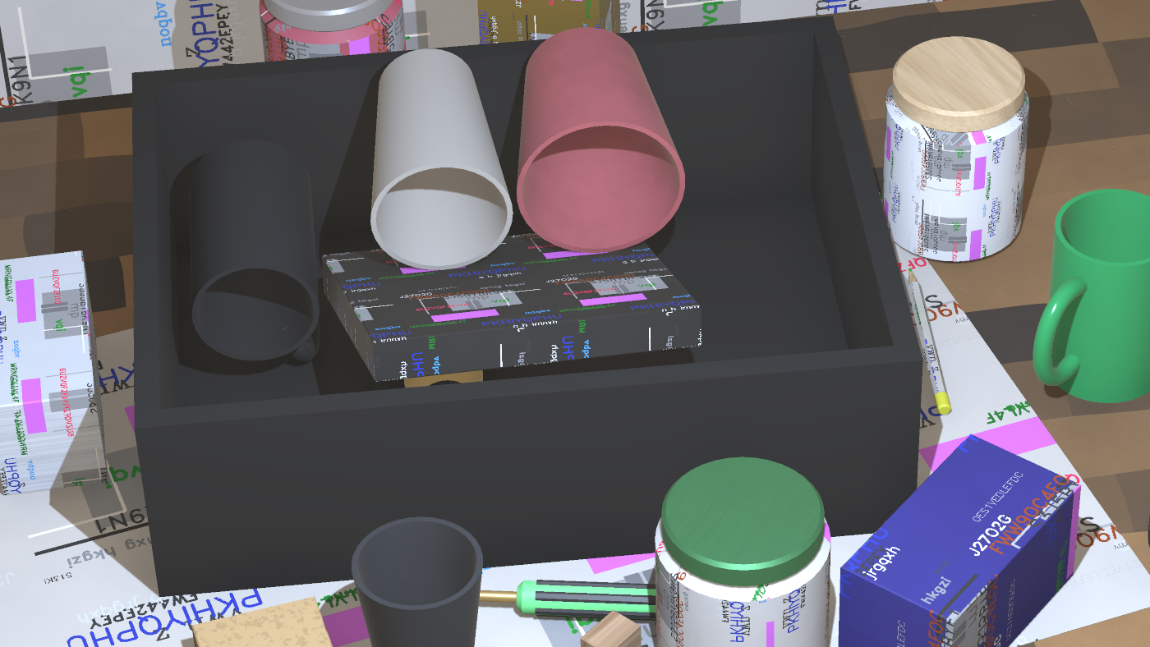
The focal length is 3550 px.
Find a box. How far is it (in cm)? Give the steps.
Position in the image: (963, 555)
Opposite edges: (899, 507), (1024, 628)
Size in the image = √((1024 - 899)² + (628 - 507)²) = 174 px
True size ≈ 9.2 cm
Depth = focal length · true size / size in the image = 3550 · 9.2 / 174 = 187.7 cm
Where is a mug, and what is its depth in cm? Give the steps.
Position in the image: (1098, 299)
Opposite edges: (1091, 191), (1091, 401)
Size in the image = 401 - 191 = 210 px
True size ≈ 11.5 cm
Depth = focal length · true size / size in the image = 3550 · 11.5 / 210 = 194.4 cm
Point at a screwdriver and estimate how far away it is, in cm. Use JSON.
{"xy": [580, 598], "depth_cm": 182.7}
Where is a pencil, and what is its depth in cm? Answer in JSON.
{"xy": [928, 346], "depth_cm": 198.2}
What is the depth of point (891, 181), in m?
2.031
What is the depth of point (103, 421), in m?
1.965
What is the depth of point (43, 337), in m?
1.921
